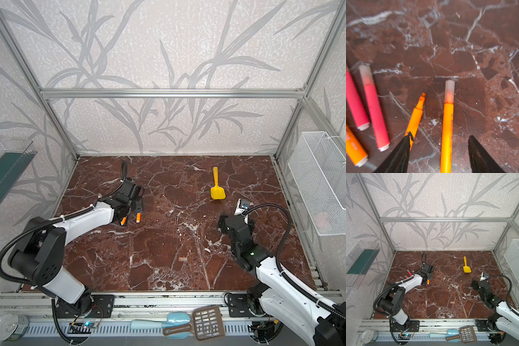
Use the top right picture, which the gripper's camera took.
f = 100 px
Measured at the fingertips, my distance to the uncapped orange pen near <417, 117> is 66 mm.
